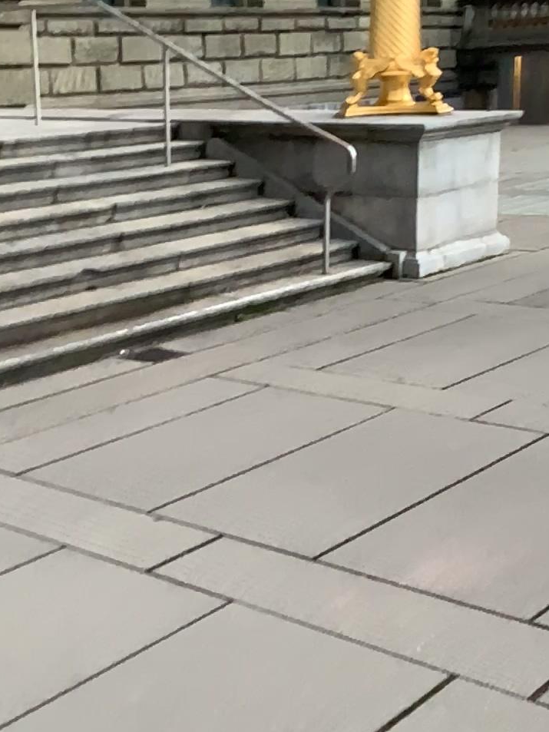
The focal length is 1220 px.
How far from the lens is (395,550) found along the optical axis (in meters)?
4.08

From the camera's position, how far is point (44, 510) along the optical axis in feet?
14.8

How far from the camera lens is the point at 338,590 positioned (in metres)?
3.78

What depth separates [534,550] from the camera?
4.07 meters

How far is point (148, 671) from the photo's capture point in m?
3.27

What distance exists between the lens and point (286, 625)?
3548 millimetres

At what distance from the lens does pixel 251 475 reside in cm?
483
